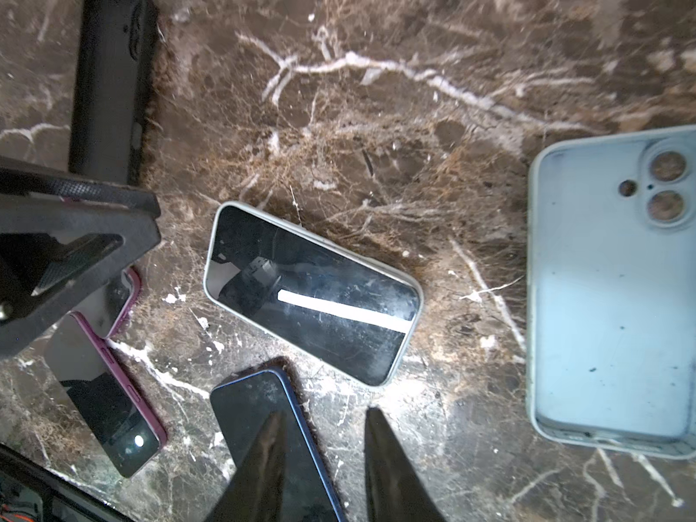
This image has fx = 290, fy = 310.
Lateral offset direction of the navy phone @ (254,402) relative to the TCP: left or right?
left
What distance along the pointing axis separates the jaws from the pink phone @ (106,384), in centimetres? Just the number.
12.9
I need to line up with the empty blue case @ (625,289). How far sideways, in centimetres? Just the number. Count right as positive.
15.5
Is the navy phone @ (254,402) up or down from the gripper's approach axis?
down
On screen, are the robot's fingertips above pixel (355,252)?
No.
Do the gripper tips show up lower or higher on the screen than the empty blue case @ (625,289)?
Lower.
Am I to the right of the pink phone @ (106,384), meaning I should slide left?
Yes.
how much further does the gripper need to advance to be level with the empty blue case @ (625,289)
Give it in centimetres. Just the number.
6.3
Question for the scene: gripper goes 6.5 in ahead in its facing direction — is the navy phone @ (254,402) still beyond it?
No.
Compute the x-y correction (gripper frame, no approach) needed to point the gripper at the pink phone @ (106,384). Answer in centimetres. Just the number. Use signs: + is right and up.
(-19.6, -12.7)
